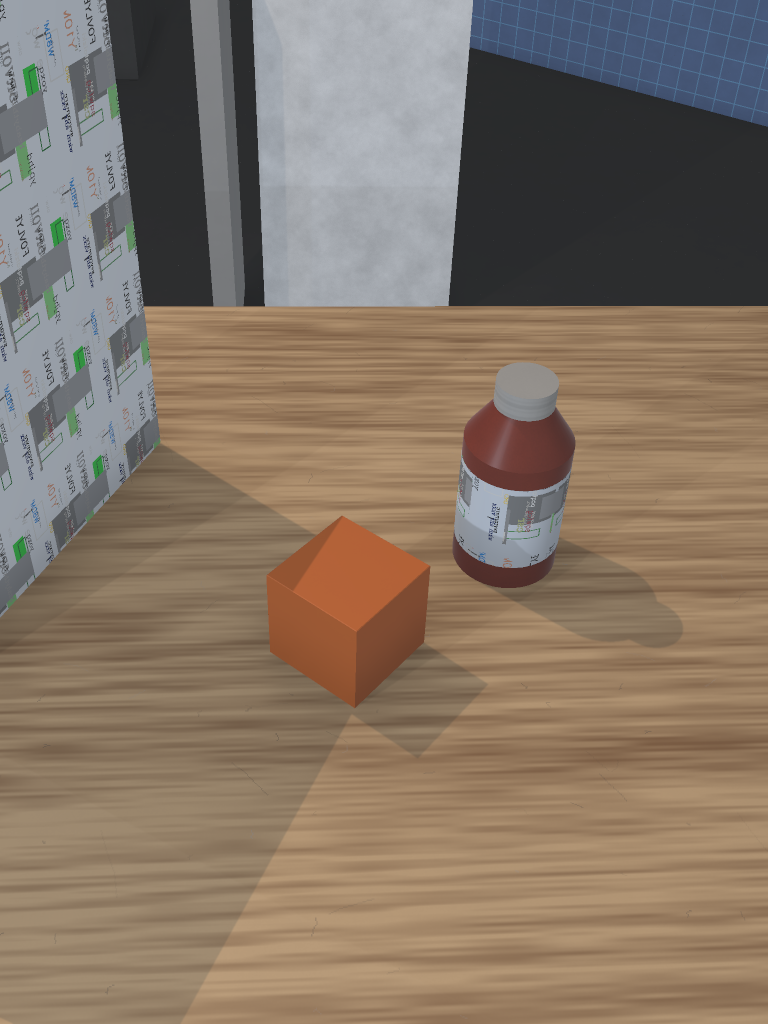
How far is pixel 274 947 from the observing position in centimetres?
45.3

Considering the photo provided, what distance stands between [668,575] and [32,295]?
350 mm

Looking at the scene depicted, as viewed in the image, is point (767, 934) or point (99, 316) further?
point (99, 316)

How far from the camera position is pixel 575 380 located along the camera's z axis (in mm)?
745

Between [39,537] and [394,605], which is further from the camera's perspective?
[39,537]

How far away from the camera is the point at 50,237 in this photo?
52.6 centimetres

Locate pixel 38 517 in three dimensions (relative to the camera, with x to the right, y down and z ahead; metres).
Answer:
(-0.175, 0.003, 0.583)

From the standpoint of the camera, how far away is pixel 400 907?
46.8 cm

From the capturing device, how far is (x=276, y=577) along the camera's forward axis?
0.529 metres

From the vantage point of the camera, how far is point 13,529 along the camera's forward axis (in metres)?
0.565

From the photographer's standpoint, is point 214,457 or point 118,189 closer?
point 118,189

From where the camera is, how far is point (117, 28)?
3068 mm

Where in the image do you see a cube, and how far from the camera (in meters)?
[347,609], 0.515 meters

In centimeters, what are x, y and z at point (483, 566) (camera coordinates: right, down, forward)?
(5.2, 2.8, 59.8)

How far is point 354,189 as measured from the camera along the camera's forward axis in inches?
83.24

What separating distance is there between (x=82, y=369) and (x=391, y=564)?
0.618 ft

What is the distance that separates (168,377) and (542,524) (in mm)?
281

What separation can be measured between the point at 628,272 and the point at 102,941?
2237 millimetres
